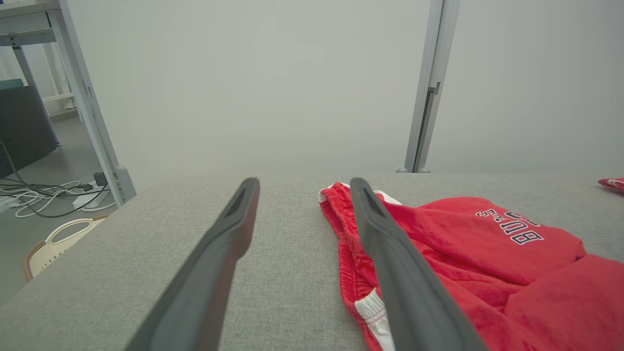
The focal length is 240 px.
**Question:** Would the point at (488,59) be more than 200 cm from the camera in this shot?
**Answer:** no

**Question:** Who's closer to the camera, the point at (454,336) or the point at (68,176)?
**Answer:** the point at (454,336)

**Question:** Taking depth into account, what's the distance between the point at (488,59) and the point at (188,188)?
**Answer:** 80.0 cm

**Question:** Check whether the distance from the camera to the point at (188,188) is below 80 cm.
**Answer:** yes

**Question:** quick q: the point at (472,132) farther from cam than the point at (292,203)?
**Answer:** yes

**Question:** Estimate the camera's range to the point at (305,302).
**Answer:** 22.5 cm

